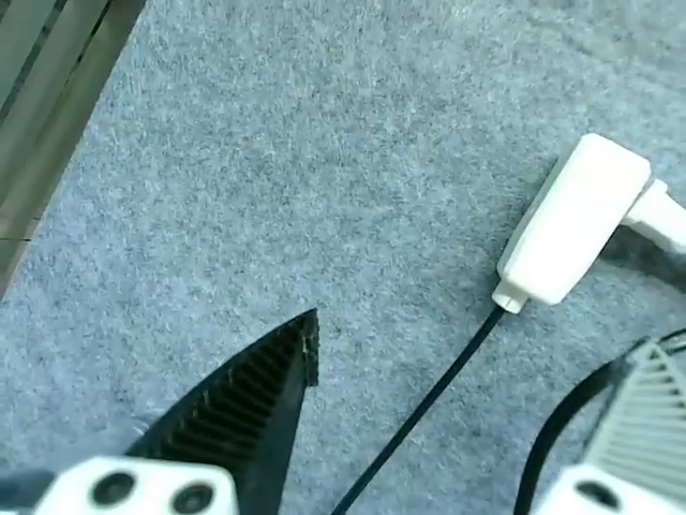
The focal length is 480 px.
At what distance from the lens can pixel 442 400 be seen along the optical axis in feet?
0.565

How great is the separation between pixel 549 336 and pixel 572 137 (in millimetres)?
65

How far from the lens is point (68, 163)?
220 mm

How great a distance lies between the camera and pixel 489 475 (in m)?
0.168

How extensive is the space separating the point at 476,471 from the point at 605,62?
142 mm

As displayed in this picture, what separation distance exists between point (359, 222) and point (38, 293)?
0.517 feet

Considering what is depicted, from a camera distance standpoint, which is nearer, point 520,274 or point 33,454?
point 520,274

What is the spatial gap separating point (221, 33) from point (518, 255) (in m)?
0.146

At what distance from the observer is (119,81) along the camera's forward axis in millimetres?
212

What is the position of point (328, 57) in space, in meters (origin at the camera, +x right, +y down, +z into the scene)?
(-0.005, -0.075, 0.183)

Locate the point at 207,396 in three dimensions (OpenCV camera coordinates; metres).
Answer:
(-0.027, 0.027, 0.095)

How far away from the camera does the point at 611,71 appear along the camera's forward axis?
155 mm

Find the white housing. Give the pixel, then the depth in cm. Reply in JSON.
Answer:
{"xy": [573, 231], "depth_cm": 13.4}

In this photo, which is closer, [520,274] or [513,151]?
[520,274]

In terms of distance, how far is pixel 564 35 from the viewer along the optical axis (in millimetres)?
159

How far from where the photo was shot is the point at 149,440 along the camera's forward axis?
0.271 feet

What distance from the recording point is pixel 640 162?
130mm

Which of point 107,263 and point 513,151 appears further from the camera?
point 107,263
